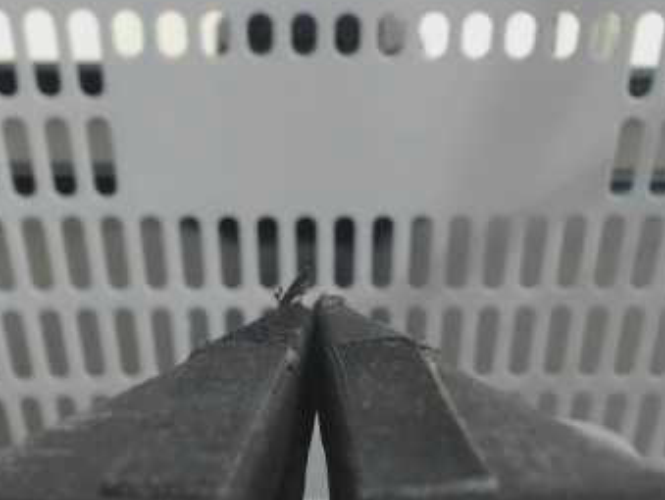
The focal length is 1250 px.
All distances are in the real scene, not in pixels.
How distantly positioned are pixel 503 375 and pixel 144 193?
0.178 m

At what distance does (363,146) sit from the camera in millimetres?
503

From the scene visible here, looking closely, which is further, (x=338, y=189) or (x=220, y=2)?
(x=338, y=189)

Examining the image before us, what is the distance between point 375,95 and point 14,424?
22.1 cm

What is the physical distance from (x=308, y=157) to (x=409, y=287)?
7.7 cm

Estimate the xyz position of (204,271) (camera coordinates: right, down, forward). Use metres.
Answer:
(-0.054, 0.009, 0.530)

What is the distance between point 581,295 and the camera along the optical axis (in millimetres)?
541

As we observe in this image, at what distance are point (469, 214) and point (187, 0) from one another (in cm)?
14.9

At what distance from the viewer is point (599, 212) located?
0.519 metres

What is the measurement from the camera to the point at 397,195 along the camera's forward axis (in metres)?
0.515

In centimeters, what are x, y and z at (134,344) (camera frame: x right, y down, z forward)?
(-8.8, 4.2, 55.4)

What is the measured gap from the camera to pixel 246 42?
1.558 feet

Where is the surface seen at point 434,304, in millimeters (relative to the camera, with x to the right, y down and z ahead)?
(45, 24, 545)

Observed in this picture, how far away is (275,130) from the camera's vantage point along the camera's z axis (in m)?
0.498

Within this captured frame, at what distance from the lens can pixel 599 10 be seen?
462mm

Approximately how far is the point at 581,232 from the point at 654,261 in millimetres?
38

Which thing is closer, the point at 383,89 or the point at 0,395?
the point at 383,89

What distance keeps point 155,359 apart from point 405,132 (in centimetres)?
15.3

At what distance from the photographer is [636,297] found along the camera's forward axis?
541 mm

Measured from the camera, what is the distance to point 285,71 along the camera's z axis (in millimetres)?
485
